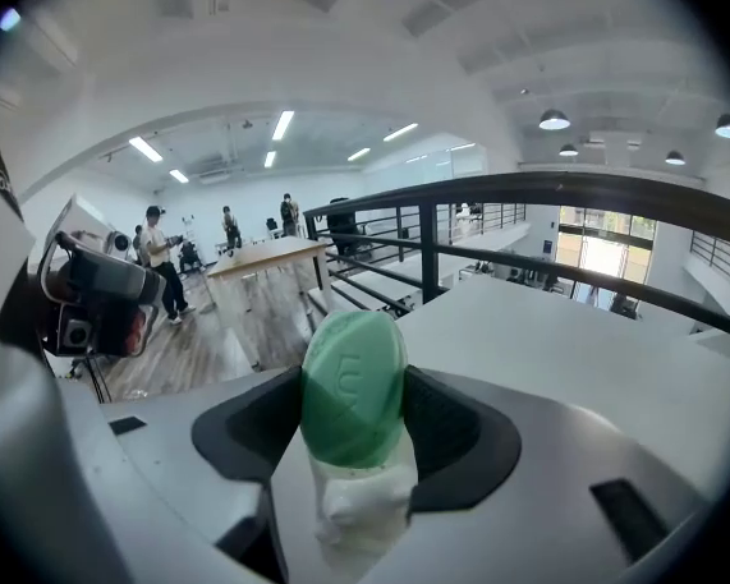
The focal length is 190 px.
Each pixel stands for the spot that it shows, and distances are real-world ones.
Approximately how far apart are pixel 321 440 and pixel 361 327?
6.4cm

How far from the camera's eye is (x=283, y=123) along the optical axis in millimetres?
2770

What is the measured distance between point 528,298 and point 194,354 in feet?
8.364

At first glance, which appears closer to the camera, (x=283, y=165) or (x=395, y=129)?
(x=395, y=129)

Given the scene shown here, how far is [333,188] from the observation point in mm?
6019

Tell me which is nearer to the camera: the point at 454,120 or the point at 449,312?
the point at 449,312

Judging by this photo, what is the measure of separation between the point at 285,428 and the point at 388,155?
22.753 feet

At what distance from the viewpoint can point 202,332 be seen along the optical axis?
6.411 feet

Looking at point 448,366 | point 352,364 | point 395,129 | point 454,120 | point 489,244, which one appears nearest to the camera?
point 352,364

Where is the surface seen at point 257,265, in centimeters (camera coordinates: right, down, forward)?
(-70.8, -17.1, 115.4)

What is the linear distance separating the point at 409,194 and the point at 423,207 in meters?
0.080

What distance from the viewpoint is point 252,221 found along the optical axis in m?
5.351

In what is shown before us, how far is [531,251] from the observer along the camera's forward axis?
502.3 centimetres

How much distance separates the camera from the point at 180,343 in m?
1.749

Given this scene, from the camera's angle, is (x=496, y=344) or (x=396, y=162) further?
(x=396, y=162)

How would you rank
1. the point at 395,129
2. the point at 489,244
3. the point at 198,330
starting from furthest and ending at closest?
the point at 395,129 → the point at 489,244 → the point at 198,330

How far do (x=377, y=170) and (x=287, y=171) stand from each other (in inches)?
117.17

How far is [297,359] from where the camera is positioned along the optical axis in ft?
4.998

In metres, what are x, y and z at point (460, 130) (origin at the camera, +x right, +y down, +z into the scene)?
(1.831, -2.924, 2.696)

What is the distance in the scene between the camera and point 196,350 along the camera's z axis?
163.9 centimetres

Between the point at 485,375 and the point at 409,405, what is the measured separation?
0.191 m

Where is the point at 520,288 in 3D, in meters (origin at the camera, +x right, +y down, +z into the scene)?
(0.362, -0.003, 0.385)

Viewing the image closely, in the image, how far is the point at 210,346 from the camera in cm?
169.7
